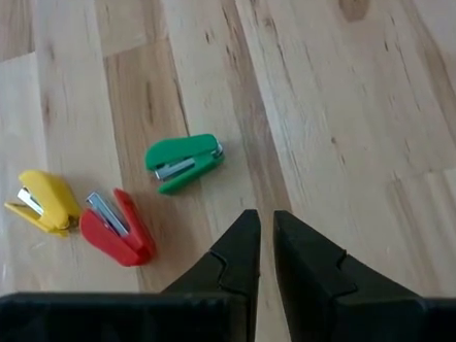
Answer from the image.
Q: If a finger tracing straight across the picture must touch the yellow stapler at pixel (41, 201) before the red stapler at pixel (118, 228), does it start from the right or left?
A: left
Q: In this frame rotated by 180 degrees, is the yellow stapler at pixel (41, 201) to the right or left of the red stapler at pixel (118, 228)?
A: right
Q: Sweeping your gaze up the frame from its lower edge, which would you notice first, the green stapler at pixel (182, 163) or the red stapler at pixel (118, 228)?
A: the red stapler
